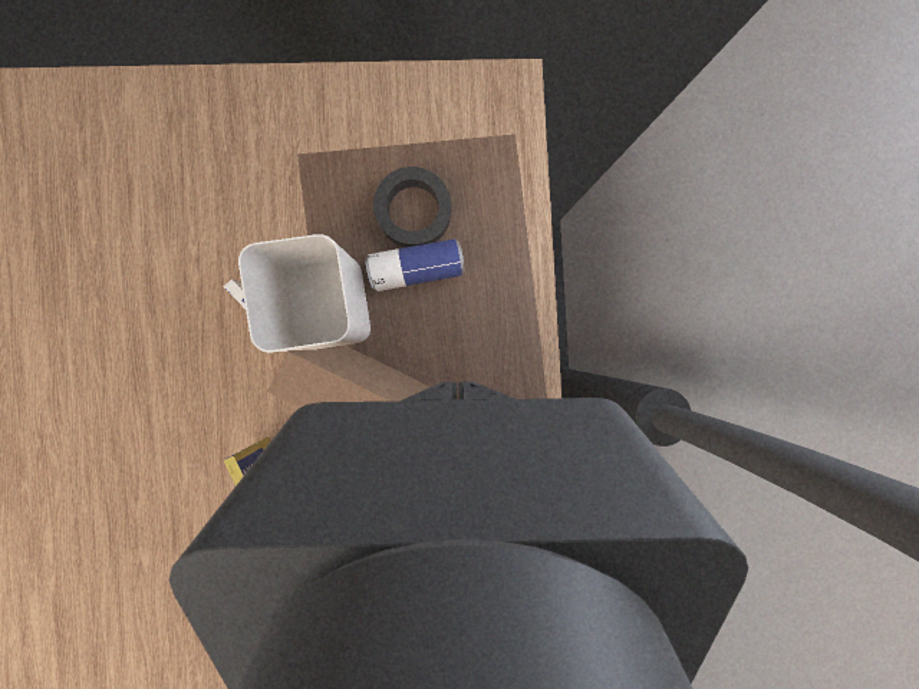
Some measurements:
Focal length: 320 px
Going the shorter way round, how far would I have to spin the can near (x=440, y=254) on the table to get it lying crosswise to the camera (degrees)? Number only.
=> 11
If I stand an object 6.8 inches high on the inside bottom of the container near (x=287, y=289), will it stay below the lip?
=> No
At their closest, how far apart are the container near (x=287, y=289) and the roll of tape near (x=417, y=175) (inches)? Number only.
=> 2.4
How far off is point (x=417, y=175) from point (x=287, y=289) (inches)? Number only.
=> 10.0
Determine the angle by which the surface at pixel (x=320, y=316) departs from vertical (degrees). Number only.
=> 90
